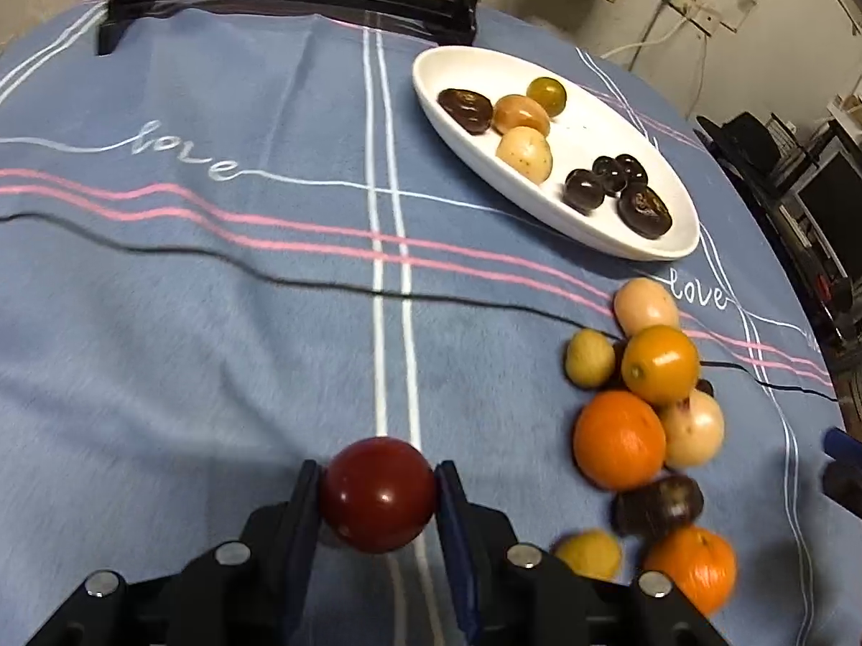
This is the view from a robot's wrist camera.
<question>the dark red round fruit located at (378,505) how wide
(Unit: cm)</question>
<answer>3.1cm.</answer>
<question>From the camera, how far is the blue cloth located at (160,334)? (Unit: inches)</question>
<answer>6.2in.</answer>
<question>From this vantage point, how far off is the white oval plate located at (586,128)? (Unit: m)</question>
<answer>0.351m.</answer>
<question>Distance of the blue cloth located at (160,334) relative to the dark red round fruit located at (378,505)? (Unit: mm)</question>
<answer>110mm.</answer>
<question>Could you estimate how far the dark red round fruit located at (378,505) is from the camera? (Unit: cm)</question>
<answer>10.4cm.</answer>
